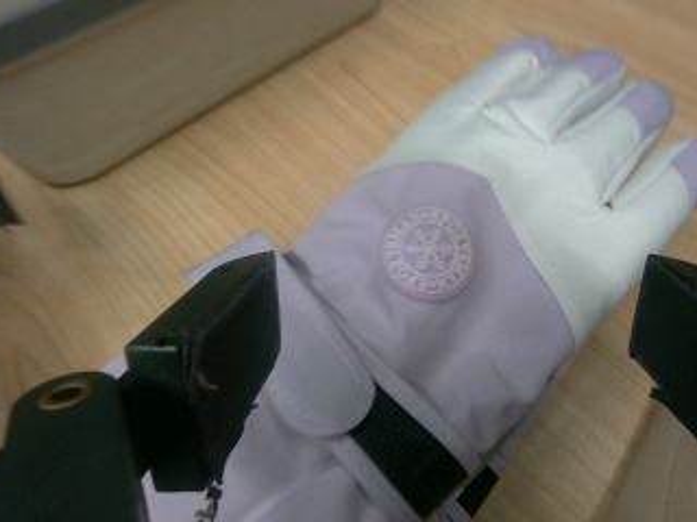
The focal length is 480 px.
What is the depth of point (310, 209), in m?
0.241
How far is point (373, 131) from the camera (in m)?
0.268
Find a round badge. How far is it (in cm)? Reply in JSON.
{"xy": [428, 253], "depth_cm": 13.9}
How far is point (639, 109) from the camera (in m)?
0.179
